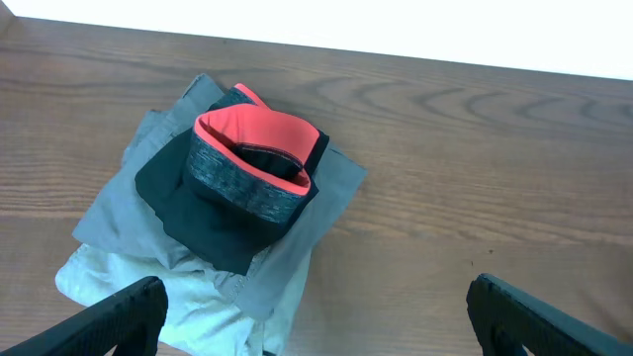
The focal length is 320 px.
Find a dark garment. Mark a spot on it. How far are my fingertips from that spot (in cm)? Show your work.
Where the fingertips would meet: at (315, 292), depth ≈ 9.5 cm
Dark garment: at (227, 213), depth ≈ 33.6 cm
Forward = object depth - fingertip depth = 33.6 - 9.5 = 24.1 cm
Right of the fingertips ≈ -9.4 cm
Down from the fingertips ≈ 0.3 cm
Total distance = √(forward² + right² + down²) = √(24.1² + (-9.4)² + 0.3²) = 25.9 cm
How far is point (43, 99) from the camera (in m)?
0.502
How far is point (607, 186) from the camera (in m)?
0.557
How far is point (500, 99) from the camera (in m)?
0.607
